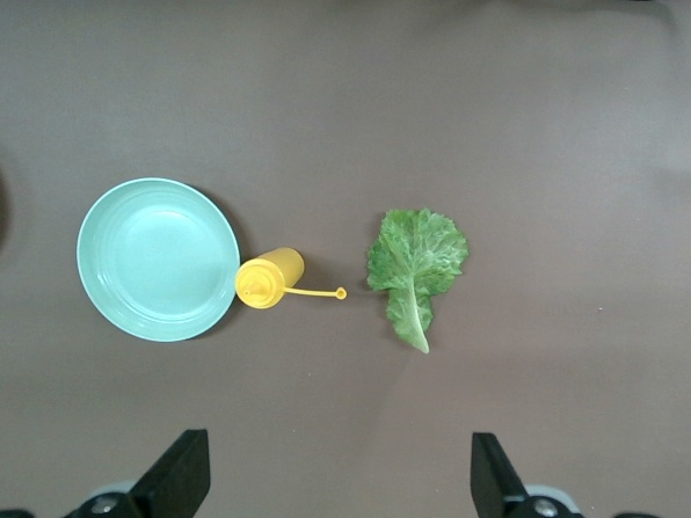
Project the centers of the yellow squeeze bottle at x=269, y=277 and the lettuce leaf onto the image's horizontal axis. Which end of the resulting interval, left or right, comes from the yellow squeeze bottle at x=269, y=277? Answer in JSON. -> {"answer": "left"}
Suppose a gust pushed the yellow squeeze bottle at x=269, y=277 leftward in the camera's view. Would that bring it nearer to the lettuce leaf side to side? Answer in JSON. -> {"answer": "no"}
